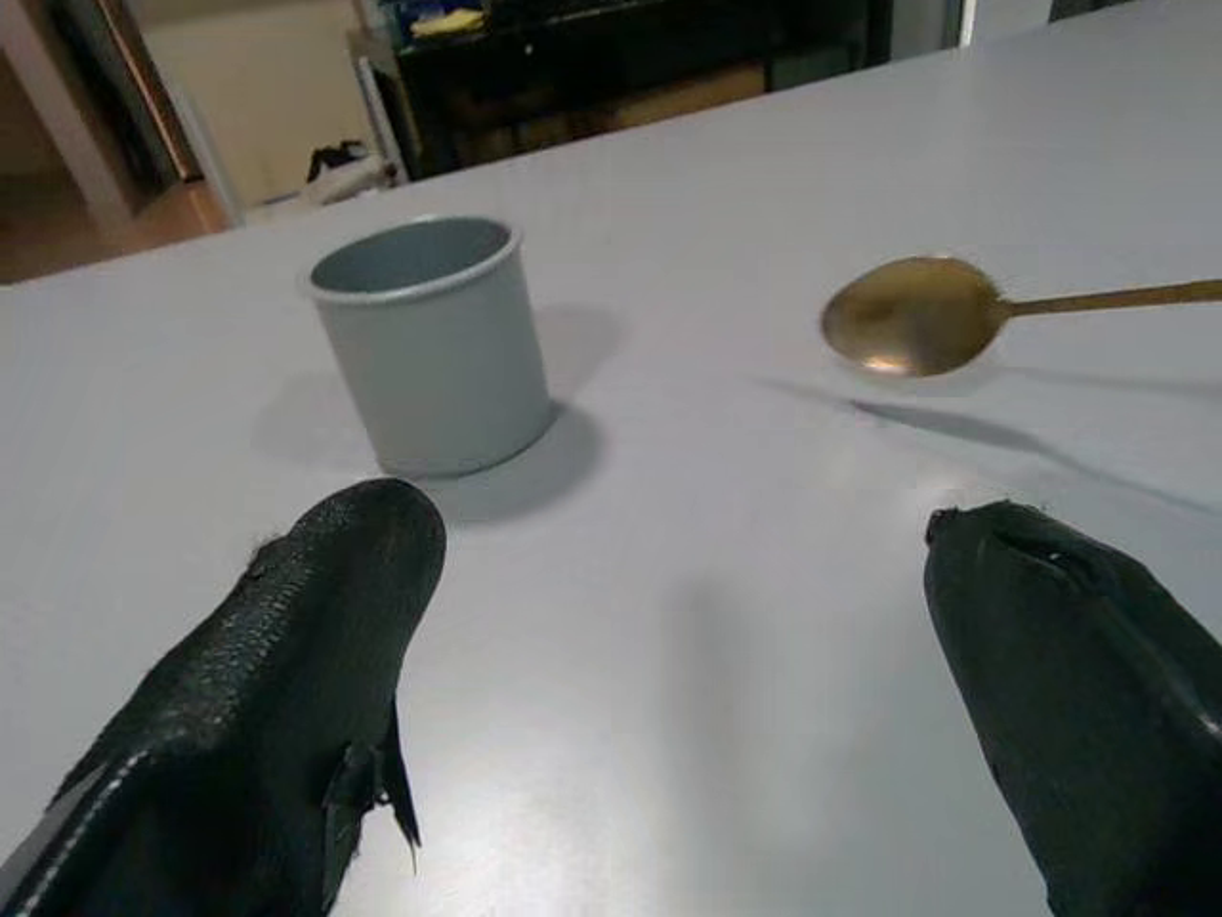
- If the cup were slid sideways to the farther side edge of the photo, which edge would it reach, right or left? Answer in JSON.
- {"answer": "right"}
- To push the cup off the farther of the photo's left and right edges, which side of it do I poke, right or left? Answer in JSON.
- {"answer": "left"}
